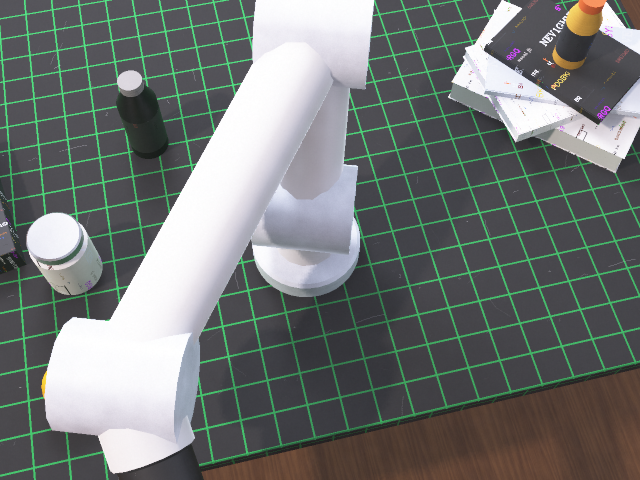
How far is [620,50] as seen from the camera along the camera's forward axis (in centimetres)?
108.5

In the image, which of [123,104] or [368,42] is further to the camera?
[123,104]

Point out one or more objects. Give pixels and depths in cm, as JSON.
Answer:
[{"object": "bottle", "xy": [141, 116], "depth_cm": 100.7}]

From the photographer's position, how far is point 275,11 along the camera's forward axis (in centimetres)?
76.5

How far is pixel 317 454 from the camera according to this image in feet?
5.676

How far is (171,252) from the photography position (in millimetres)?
720

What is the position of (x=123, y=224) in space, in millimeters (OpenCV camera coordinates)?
(-253, -20, 1047)

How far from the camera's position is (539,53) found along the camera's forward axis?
1.082 meters

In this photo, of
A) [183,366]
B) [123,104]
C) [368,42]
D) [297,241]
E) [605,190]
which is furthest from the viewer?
[605,190]

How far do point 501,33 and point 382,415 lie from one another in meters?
0.535

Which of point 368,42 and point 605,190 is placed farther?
point 605,190

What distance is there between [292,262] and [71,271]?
258 millimetres

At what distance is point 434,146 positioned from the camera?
1103mm

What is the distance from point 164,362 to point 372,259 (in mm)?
401

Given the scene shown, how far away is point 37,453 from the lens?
916 millimetres

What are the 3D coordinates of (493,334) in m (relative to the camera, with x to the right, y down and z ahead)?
(0.210, 0.114, 0.983)

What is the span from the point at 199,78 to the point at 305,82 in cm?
42.5

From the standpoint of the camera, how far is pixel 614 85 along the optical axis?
105.9 cm
